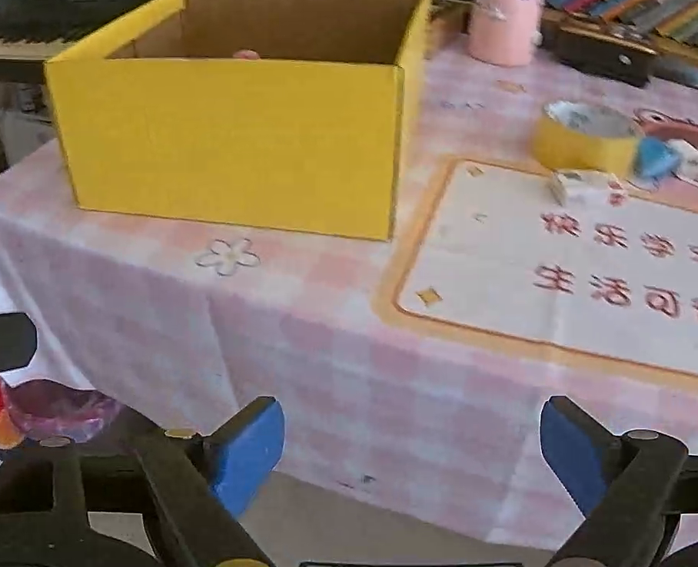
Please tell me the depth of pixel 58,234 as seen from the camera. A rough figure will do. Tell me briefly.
Roughly 0.38m from the viewpoint.
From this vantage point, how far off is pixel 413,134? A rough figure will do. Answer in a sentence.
That's 0.49m.
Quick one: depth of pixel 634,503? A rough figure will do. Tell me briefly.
0.07m from the camera.
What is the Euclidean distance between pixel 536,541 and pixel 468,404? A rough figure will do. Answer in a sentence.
It's about 0.16m.
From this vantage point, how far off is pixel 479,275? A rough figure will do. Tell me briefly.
Roughly 0.34m.
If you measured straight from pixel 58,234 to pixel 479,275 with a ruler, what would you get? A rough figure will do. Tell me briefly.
Best guess: 0.29m.
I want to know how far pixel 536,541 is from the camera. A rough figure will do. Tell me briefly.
Roughly 0.37m.
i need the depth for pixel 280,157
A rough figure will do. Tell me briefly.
0.34m from the camera.
